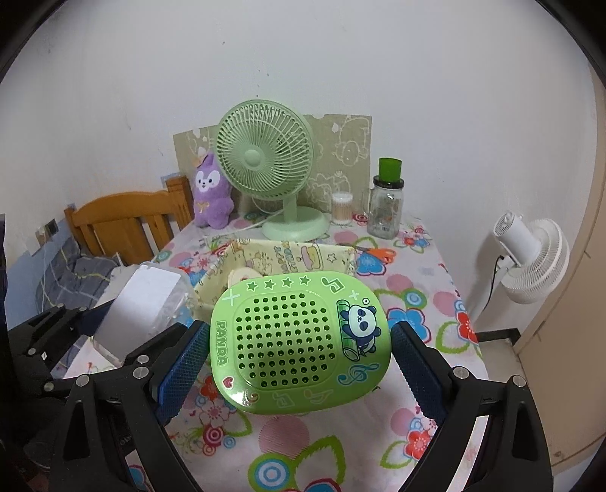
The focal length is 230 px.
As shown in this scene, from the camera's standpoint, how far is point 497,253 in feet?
2.130

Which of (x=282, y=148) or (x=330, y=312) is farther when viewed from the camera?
(x=282, y=148)

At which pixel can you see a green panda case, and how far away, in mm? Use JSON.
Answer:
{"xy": [299, 337], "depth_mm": 106}

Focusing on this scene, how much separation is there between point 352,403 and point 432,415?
21.4cm

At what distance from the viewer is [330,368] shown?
98 millimetres

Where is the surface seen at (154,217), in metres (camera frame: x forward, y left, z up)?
(0.735, 0.547, 0.157)

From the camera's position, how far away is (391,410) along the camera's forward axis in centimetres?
22.4

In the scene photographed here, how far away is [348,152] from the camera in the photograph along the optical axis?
0.573 metres

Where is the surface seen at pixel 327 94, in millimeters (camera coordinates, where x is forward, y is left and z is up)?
(486, -68, 423)

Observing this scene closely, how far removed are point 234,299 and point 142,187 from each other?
0.868m

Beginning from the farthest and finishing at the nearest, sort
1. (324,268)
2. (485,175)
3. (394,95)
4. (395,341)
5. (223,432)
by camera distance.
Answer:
(485,175), (394,95), (324,268), (223,432), (395,341)

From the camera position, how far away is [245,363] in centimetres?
9.7

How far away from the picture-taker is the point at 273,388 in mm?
91

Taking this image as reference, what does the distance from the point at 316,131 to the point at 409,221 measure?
14.10 inches

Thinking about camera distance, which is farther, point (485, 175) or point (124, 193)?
point (124, 193)

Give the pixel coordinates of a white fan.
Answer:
[530, 261]

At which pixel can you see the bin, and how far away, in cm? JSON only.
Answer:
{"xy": [288, 253], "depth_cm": 36.5}

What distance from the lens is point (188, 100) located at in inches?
20.35

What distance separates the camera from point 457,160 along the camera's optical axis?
1.699 feet

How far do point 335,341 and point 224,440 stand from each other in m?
0.226
